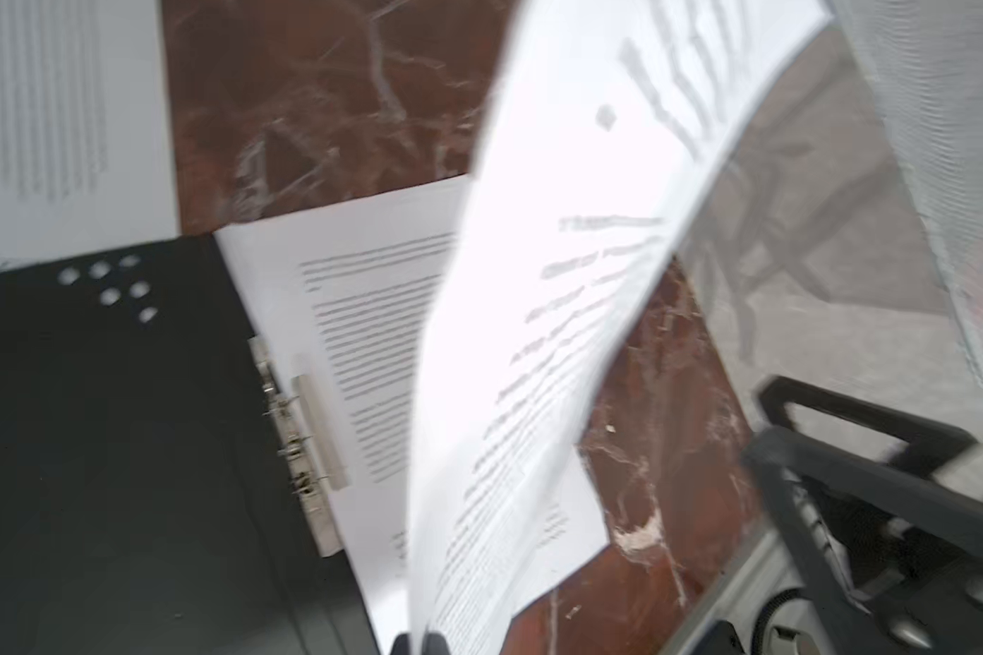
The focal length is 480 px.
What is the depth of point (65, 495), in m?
0.242
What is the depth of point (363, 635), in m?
0.300
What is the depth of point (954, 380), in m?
0.429
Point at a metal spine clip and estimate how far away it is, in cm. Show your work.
Position in the image: (308, 482)
Edges: (251, 338), (338, 550)
Apparent size = √((338 − 251)² + (550 − 338)²) = 229 px
Actual size ≈ 13.5 cm
Depth = focal length × actual size ÷ apparent size = 480 × 13.5 ÷ 229 = 28.3 cm
